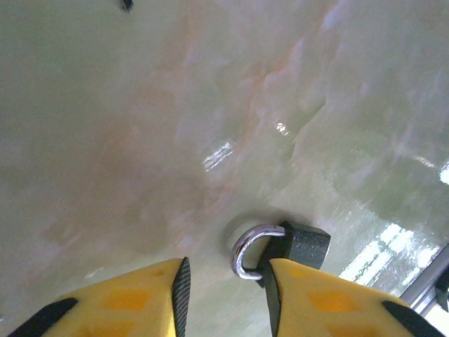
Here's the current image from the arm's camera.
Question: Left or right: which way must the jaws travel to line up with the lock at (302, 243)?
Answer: From what I can see, right.

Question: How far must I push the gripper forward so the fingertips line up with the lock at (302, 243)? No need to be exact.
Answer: Something like 0.02 metres.

